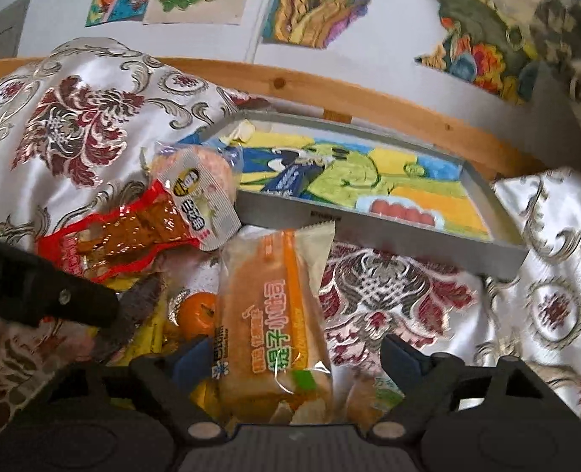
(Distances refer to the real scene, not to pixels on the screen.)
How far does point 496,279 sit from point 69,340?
32.7cm

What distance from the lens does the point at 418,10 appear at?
17.07 inches

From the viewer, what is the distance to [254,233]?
9.90 inches

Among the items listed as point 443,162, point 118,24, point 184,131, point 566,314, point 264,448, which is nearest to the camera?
point 264,448

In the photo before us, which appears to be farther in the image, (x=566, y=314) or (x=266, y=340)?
(x=566, y=314)

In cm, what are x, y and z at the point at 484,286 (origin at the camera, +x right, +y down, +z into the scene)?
(16.9, 4.1, 23.3)

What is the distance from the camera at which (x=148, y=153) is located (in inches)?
11.65

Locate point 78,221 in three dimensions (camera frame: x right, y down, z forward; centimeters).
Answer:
(-18.4, -1.7, 22.8)

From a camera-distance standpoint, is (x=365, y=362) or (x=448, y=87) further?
(x=448, y=87)

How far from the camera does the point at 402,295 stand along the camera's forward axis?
0.218 meters

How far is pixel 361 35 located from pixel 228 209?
0.471m

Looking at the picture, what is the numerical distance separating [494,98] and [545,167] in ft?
0.510

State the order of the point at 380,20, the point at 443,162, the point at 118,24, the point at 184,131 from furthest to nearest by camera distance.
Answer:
the point at 118,24, the point at 380,20, the point at 443,162, the point at 184,131

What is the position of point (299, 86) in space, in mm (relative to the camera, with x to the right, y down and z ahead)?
(14, -249, 479)

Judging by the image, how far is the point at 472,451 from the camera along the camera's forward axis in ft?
0.132

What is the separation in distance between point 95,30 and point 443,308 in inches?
38.21

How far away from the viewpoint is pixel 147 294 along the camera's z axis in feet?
0.577

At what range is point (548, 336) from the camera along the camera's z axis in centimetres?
18.8

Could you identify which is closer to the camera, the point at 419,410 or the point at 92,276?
the point at 419,410

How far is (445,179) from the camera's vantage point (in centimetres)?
40.0

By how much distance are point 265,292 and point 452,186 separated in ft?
1.131

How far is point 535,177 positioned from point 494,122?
180mm

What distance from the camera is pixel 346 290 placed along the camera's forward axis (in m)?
0.223
